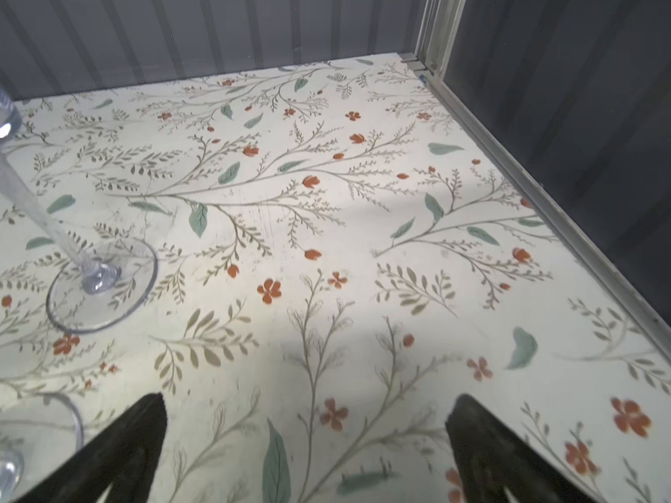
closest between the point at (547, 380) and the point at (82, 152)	The point at (547, 380)
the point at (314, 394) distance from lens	6.3 inches
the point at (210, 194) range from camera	9.6 inches
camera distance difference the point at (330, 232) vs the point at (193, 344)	2.1 inches
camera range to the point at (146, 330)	6.9 inches
